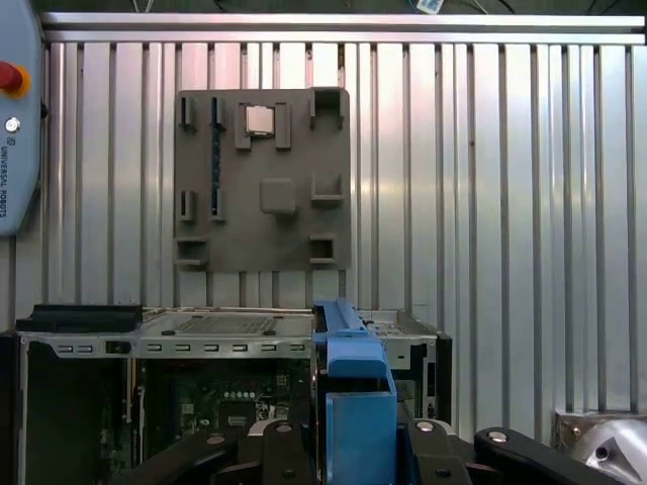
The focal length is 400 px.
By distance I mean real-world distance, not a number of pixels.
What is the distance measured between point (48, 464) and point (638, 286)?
2.189ft

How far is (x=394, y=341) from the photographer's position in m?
0.311

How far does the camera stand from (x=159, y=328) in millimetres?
345

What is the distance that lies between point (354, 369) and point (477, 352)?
16.24 inches

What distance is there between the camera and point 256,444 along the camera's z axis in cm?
11.3

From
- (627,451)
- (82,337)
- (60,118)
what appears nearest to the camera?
(82,337)

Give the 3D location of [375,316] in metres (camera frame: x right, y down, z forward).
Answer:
(0.062, 0.079, 0.458)

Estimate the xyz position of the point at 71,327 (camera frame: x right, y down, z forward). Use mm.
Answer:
(-205, 66, 326)

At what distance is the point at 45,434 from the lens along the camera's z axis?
1.139 feet

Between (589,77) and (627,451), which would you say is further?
(589,77)

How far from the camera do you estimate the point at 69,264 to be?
0.482 metres

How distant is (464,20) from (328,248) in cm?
33.3

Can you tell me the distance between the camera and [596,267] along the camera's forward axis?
19.37 inches

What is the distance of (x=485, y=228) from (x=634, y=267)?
19.4 cm

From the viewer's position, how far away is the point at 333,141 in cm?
48.1

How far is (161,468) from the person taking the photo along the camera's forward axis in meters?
0.095

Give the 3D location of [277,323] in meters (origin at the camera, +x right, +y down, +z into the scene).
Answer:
(-0.040, 0.070, 0.369)

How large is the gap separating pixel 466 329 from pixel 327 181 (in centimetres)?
24.7

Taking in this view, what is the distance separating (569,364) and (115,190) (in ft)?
1.952

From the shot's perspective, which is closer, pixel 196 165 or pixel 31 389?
pixel 31 389

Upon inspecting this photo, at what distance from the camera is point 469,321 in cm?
48.8

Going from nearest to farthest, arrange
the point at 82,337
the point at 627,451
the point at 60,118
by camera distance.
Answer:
the point at 82,337 < the point at 627,451 < the point at 60,118
